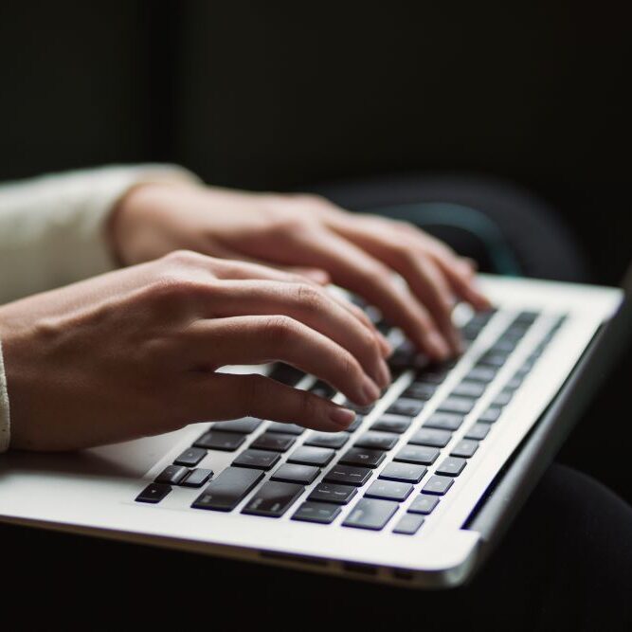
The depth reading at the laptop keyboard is 638 millimeters.
